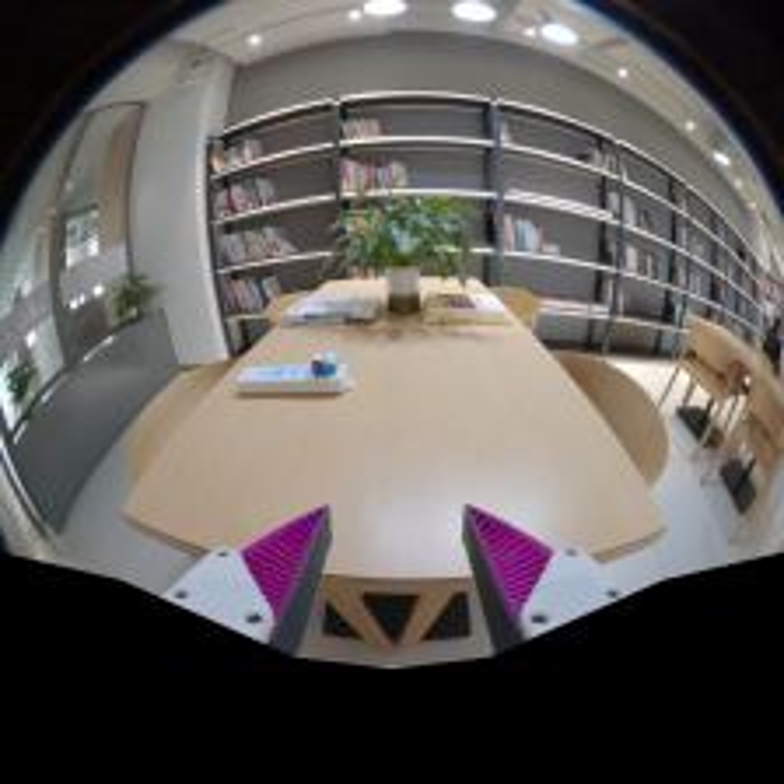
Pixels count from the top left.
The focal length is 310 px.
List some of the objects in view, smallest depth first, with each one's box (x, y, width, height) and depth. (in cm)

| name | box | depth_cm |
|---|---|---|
| small blue cube | [312, 354, 28, 24] | 46.6 |
| wooden chair | [553, 354, 115, 132] | 47.7 |
| white power strip | [234, 364, 120, 32] | 48.1 |
| wooden chair | [130, 360, 104, 123] | 51.7 |
| green potted plant | [326, 189, 154, 126] | 61.8 |
| book | [424, 294, 90, 32] | 73.9 |
| book | [280, 294, 102, 32] | 81.5 |
| wooden chair | [490, 287, 52, 45] | 107.3 |
| wooden chair | [262, 290, 50, 36] | 115.4 |

